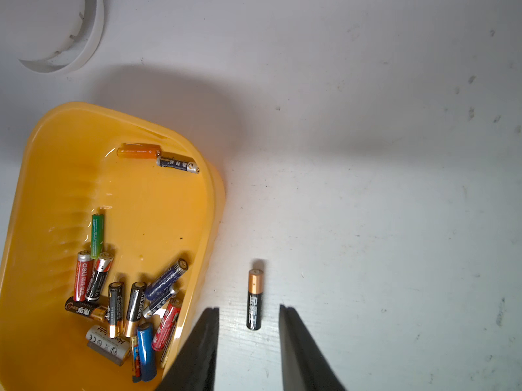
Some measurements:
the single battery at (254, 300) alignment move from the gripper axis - 1 centimeter to the right, 8 centimeters down
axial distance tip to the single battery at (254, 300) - 7 centimeters
